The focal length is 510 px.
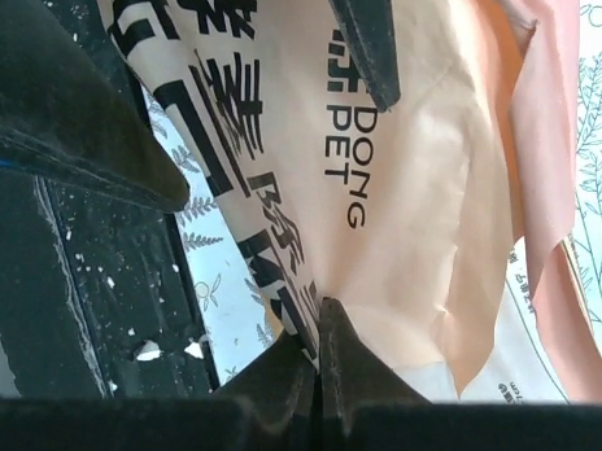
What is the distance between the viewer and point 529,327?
24.6cm

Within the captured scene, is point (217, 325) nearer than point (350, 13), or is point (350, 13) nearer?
point (350, 13)

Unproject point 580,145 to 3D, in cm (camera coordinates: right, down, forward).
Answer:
(13.3, -3.8, 23.6)

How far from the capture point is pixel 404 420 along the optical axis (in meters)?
0.033

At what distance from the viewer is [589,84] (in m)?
0.233

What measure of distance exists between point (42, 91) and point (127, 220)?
0.666ft

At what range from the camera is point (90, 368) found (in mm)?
295

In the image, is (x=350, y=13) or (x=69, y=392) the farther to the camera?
(x=69, y=392)

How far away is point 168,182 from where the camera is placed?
12.3 cm

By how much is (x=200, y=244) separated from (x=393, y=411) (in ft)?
0.816

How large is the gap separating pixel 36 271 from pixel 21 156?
22.8 centimetres

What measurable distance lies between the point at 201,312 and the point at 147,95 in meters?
0.119

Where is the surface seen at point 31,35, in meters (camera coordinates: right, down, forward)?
(-0.047, -0.033, 0.092)

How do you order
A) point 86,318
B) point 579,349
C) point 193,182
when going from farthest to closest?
point 86,318 → point 193,182 → point 579,349

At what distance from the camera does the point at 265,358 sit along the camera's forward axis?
99 millimetres

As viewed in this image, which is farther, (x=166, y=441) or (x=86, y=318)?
(x=86, y=318)

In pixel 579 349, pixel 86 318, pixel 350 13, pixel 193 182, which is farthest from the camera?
pixel 86 318

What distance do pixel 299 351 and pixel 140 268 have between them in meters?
0.203

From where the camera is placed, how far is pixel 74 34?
28.0 centimetres

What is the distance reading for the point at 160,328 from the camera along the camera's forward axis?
0.942 feet

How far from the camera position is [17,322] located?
0.299 metres

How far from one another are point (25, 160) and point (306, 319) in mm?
63

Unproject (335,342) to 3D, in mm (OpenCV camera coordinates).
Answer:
(7, 25, 107)
